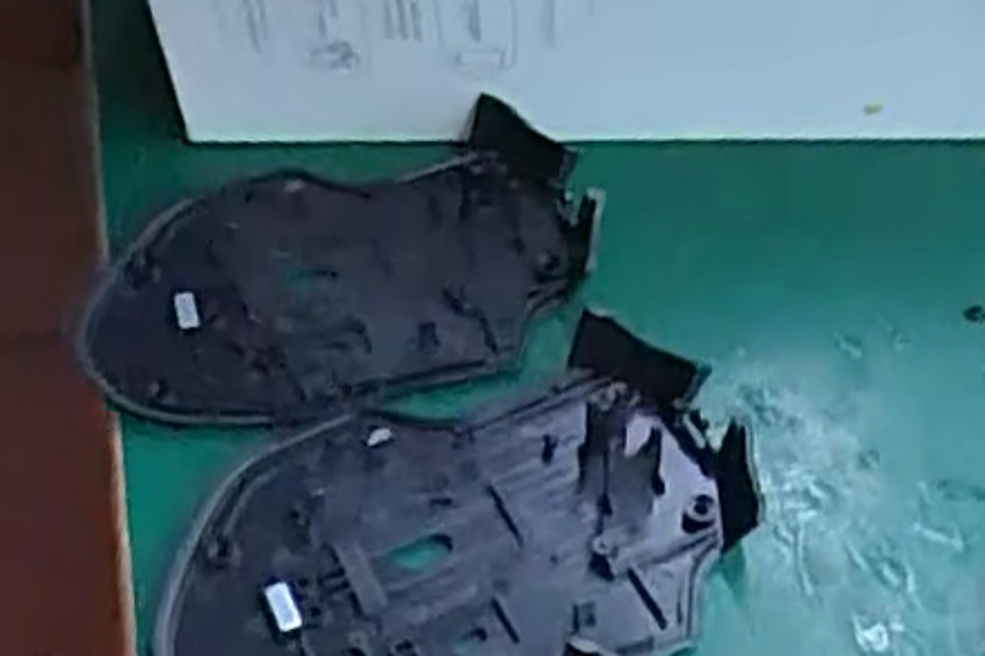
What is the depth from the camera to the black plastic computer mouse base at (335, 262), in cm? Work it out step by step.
Edges: (89, 375), (594, 202)
Physical size across the view ≈ 12.1 cm
Size in the image = √((594 − 89)² + (375 − 202)²) = 534 px
Focal length ≈ 1370 px
Depth = focal length × physical size ÷ size in the image = 1370 × 12.1 ÷ 534 = 31.0 cm
